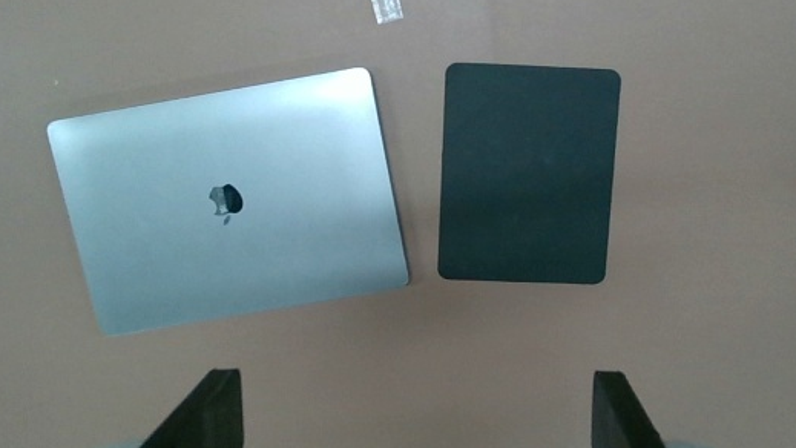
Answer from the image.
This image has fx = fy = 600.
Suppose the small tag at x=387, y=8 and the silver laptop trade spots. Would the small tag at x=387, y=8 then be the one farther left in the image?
yes
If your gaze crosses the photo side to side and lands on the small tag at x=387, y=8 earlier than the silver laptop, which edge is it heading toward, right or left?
left
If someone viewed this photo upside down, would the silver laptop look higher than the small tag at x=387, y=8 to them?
yes
